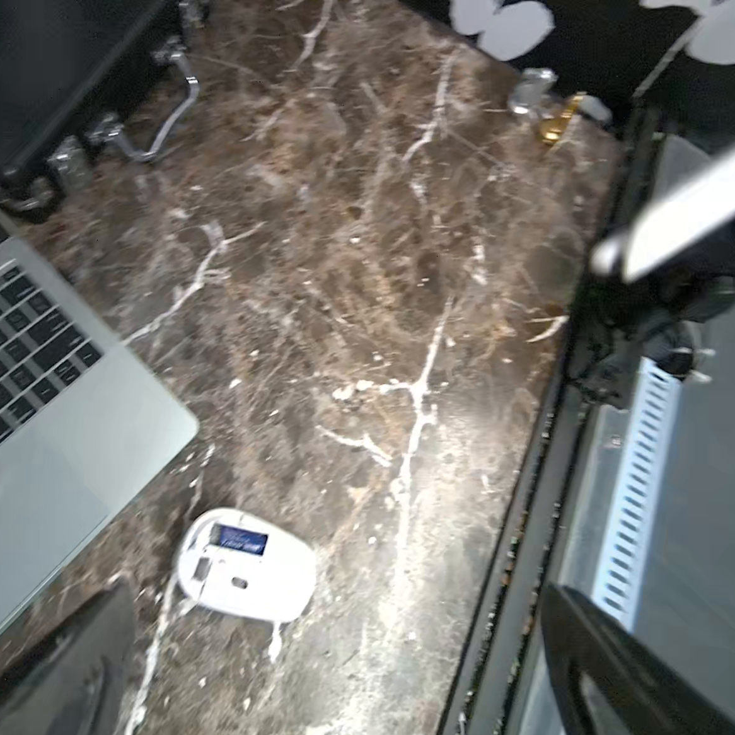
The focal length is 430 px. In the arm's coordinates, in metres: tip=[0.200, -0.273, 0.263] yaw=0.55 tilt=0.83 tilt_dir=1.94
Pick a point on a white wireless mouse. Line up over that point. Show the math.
White wireless mouse: pixel (246, 568)
Where the gripper would land: (275, 552)
Error right in the picture ≈ -0.020 m
Error up in the picture ≈ -0.009 m
Picture right, in the arm's axes = (cos(yaw), sin(yaw)) = (cos(0.55), sin(0.55)) = (0.853, 0.523)
Picture up, in the arm's axes = (-sin(yaw), cos(yaw)) = (-0.523, 0.853)
Move = error right * picture right + error up * picture up = -0.020 * (0.853, 0.523) + (-0.009) * (-0.523, 0.853) = (-0.012, -0.018) m
New position = tip + move = (0.200, -0.273) + (-0.012, -0.018) = (0.188, -0.291) m
Length of the move = sqrt((-0.012)^2 + (-0.018)^2) = 0.022 m
Lined up before moving (within 0.02 m)? 0.022 >= 0.02, so no
